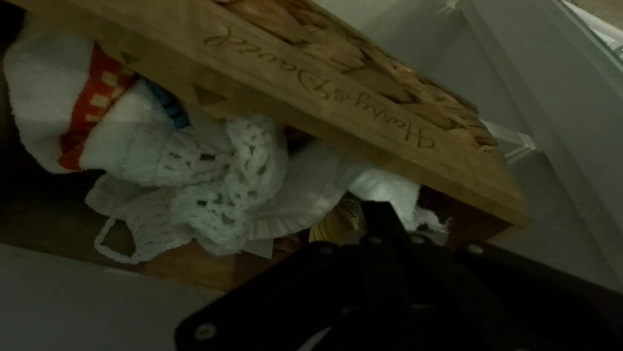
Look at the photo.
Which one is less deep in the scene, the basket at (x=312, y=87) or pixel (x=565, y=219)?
Going with the basket at (x=312, y=87).

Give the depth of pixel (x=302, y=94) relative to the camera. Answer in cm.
Around 15.6 cm.

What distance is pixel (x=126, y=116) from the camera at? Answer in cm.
18.2 cm from the camera.

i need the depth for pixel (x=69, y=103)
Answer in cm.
17.4 cm from the camera.

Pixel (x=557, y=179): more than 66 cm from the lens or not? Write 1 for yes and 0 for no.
0

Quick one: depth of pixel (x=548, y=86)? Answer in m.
It's 0.319 m away.

